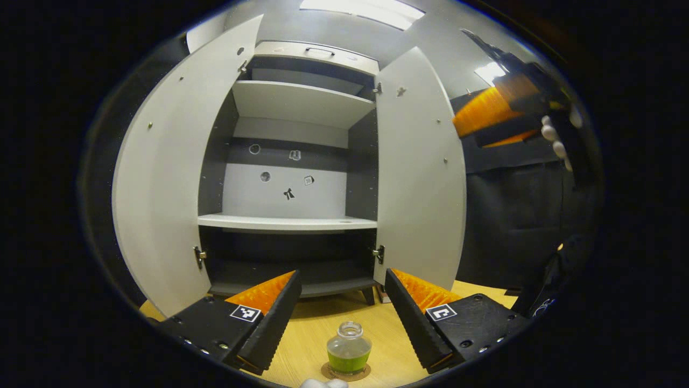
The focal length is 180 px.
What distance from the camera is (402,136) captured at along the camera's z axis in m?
0.379

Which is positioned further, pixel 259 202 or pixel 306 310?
pixel 259 202

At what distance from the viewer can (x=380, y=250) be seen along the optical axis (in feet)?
1.370

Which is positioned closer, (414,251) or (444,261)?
(444,261)

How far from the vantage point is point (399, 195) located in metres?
0.384

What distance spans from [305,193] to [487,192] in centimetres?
116.0

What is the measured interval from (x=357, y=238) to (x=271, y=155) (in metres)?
0.456

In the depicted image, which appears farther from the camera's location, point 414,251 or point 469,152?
point 469,152

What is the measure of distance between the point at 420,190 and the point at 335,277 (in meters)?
0.365

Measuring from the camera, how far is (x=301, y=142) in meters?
0.626

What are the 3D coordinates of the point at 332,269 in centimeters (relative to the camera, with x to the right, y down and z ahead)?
(-3.6, 27.7, 52.6)

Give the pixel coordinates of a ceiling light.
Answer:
[366,8]

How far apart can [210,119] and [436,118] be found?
0.489m

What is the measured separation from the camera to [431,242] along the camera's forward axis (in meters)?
0.286

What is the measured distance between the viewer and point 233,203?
51.2cm

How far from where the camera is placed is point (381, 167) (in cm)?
45.8

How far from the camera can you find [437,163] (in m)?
0.286

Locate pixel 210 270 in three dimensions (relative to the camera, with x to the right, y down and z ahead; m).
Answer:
(-0.344, 0.218, 0.305)
